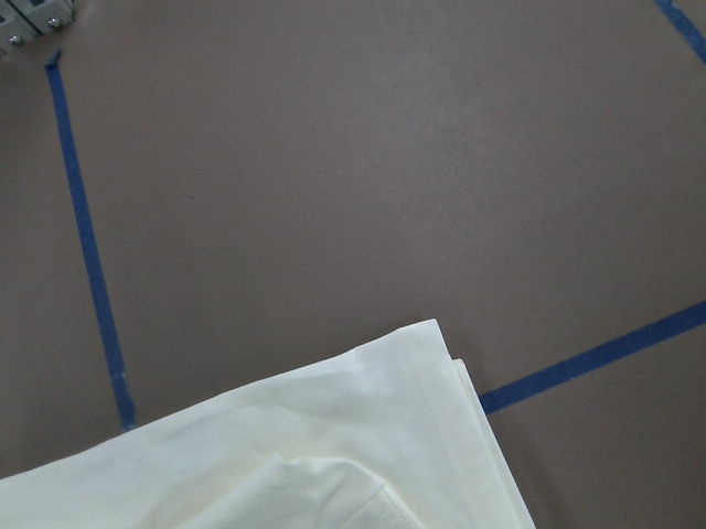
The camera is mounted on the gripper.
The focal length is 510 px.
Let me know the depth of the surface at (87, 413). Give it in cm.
The camera is 29.5 cm from the surface at (87, 413).
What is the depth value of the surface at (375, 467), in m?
It's about 0.258 m away.
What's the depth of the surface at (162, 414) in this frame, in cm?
Maybe 28.8 cm.
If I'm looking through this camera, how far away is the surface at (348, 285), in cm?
29.4 cm from the camera.
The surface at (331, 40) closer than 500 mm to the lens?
yep
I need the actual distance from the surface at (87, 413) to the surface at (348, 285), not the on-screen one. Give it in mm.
approx 168 mm
